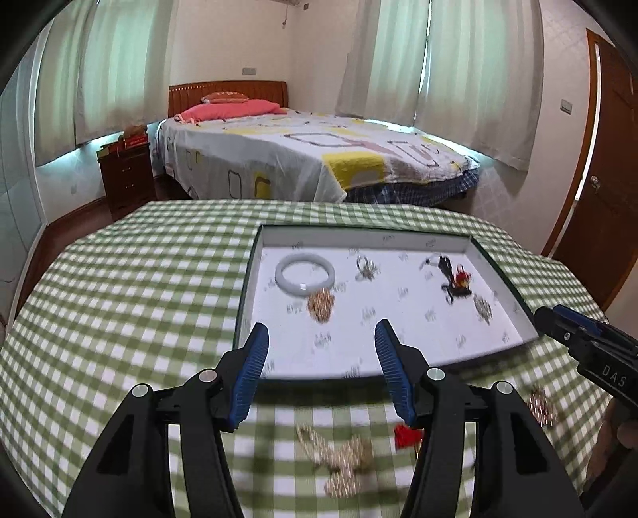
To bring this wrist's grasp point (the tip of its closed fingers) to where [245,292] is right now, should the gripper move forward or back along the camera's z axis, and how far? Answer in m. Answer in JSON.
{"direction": "forward", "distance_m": 0.088}

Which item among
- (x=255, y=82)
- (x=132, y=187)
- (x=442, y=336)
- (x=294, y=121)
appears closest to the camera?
(x=442, y=336)

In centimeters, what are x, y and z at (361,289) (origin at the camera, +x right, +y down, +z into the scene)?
(4.5, 2.7, 27.8)

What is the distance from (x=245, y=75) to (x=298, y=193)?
2401 millimetres

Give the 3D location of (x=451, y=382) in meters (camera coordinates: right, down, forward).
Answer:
(0.044, 0.039, 0.067)

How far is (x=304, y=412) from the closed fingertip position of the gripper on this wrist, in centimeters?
8.5

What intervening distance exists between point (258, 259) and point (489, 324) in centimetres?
29.7

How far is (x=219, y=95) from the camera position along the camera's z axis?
5.212ft

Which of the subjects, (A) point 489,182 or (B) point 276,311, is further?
(A) point 489,182

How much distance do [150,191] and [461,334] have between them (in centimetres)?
219.3

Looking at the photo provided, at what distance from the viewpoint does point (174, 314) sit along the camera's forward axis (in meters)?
0.22

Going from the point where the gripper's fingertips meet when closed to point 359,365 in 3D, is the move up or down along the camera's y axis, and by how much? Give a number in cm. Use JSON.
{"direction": "down", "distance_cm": 5.2}

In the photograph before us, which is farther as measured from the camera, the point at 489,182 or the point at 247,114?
the point at 247,114

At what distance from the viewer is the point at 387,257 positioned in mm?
333

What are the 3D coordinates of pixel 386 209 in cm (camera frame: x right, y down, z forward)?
(13.6, -12.2, 50.2)

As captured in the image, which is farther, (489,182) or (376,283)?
(489,182)

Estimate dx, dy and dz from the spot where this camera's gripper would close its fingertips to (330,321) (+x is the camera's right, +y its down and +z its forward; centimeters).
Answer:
(0.8, 1.9, 10.7)

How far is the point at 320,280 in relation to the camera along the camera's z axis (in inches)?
11.17

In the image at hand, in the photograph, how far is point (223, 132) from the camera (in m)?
0.79

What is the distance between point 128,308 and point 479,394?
1.029 feet

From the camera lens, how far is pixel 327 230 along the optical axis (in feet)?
1.06

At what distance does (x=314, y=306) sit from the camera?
0.806 feet

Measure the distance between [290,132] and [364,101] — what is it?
132.4 cm

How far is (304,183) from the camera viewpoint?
546 mm

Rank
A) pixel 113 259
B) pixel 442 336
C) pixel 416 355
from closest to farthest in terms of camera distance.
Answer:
pixel 416 355, pixel 442 336, pixel 113 259

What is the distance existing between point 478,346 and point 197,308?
30.8cm

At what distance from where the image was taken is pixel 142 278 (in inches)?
9.93
